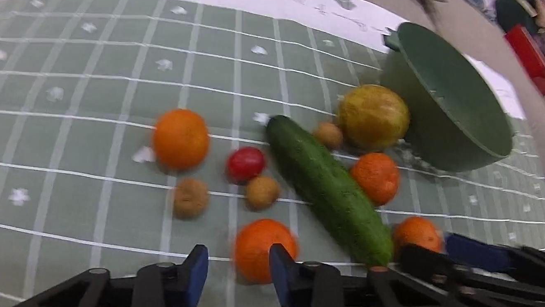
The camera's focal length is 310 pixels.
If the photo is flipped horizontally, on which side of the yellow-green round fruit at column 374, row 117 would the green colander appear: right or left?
left
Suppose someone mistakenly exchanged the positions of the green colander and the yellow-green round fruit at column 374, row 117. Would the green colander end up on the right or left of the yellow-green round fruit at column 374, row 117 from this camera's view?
left
